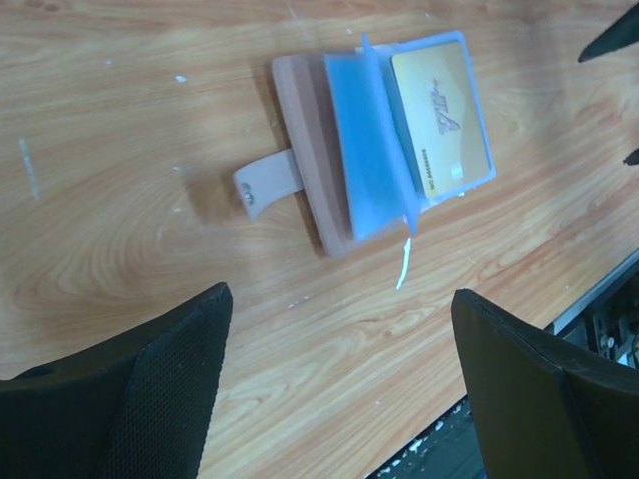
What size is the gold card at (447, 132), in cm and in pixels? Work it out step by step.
Real span: about 8.5 cm
Endpoints: (426, 48), (461, 186)
Span in the image = sqrt((461 - 426)^2 + (186 - 48)^2) = 142 px
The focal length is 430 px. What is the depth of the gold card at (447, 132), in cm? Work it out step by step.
Distance from the camera = focal length * real span / span in the image = 430 * 8.5 / 142 = 25.7 cm
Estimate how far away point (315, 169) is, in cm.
21.9
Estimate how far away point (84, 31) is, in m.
0.170
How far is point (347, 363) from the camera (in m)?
0.246
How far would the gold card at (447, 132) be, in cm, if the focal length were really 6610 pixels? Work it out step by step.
Distance from the camera = focal length * real span / span in the image = 6610 * 8.5 / 142 = 395.7 cm
